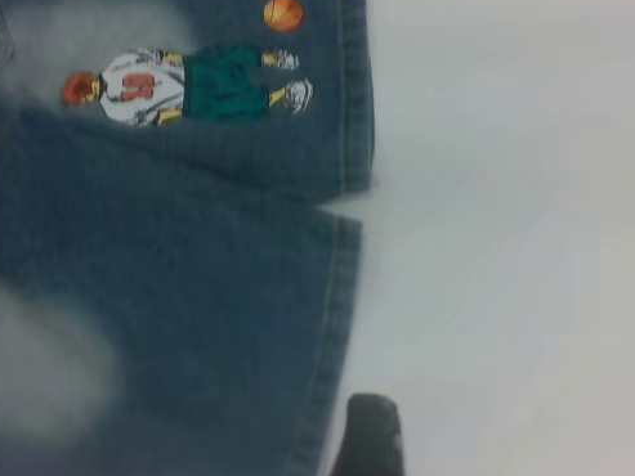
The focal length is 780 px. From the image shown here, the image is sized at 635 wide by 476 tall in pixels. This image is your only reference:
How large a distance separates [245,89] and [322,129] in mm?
60

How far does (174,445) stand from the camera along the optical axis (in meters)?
0.439

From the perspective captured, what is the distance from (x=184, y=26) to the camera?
54.3 cm

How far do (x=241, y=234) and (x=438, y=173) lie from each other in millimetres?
131

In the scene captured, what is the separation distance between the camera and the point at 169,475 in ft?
1.425

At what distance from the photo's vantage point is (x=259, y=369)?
451mm

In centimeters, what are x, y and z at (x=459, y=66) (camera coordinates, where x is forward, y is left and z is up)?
(52.6, -9.4, 11.5)

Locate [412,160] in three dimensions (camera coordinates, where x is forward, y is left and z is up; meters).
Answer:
(0.502, -0.061, 0.050)

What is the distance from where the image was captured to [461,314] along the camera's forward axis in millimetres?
465

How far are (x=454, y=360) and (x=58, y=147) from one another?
27.9 cm

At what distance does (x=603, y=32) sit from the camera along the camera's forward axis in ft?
1.739

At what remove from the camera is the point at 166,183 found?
1.589ft

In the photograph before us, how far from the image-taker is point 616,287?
46.7cm

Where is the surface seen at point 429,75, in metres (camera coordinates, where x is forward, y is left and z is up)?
(0.525, -0.075, 0.109)

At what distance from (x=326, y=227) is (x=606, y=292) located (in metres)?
0.169

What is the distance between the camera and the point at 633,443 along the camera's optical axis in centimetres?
43.6

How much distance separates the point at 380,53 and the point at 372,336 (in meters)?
0.197

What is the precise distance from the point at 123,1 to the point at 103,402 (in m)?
0.281
